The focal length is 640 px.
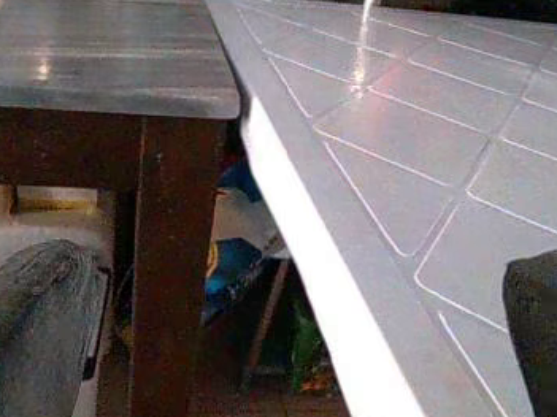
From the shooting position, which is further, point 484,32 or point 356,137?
point 484,32

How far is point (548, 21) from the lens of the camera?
1047mm

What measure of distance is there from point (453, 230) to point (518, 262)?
9.29 inches

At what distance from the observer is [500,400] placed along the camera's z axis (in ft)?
0.76

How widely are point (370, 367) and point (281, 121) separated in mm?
214

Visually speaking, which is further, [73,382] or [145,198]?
[145,198]

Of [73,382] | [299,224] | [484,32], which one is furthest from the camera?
[484,32]

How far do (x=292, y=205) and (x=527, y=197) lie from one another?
13.8 centimetres

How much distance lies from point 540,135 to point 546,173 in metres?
0.07

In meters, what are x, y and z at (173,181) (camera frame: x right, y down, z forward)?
(-0.081, -0.021, 0.492)

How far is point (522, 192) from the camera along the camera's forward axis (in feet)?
1.27

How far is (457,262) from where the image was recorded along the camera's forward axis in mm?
307

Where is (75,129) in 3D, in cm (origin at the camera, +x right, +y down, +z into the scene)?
(-14.6, -5.7, 45.5)

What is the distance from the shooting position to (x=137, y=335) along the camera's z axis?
57.0 centimetres

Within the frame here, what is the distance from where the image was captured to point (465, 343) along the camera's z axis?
10.06 inches

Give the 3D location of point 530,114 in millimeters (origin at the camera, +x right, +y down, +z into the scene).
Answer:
(196, -73, 516)

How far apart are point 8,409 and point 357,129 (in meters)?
0.38

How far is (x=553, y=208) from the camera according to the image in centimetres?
37.5

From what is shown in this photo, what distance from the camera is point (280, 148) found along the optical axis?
1.288 ft

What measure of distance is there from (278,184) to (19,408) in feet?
1.05

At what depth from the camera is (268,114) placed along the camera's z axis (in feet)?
1.41

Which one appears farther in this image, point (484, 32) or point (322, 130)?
point (484, 32)

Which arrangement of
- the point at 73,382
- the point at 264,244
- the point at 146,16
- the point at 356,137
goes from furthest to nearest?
the point at 264,244 → the point at 146,16 → the point at 356,137 → the point at 73,382
